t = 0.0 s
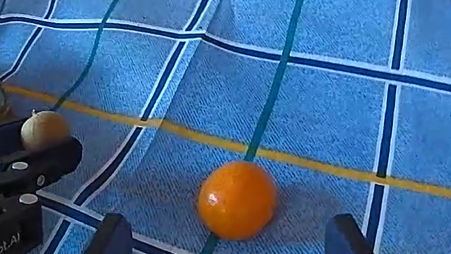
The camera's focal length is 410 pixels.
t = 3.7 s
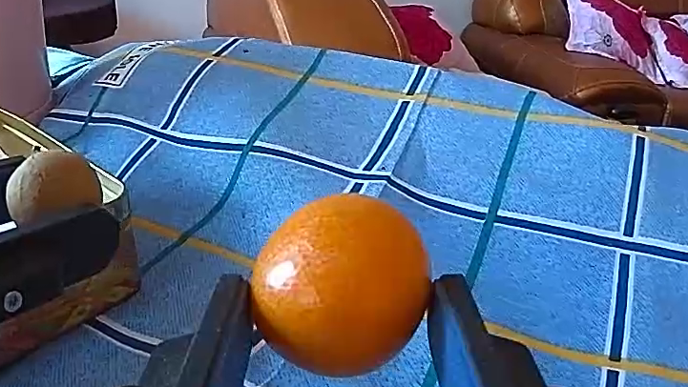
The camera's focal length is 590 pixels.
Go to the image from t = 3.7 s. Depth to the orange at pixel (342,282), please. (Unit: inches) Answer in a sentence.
Seen from the camera, the orange at pixel (342,282) lies at a depth of 4.2 inches.
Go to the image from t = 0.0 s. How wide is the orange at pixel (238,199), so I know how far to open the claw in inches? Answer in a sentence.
From the image, the width of the orange at pixel (238,199) is estimated at 1.5 inches.
